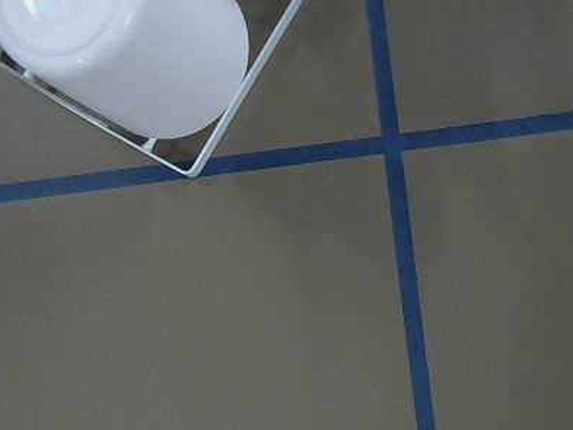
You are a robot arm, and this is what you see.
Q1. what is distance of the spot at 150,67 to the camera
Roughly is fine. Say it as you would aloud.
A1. Nine inches

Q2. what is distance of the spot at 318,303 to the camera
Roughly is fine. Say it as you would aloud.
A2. Fifteen inches

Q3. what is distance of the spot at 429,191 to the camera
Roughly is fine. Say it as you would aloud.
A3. Fifteen inches

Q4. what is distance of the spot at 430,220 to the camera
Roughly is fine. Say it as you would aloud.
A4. Fourteen inches

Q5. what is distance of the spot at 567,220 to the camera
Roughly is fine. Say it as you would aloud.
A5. Fourteen inches

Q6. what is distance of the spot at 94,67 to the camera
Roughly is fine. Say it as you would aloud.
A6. Nine inches

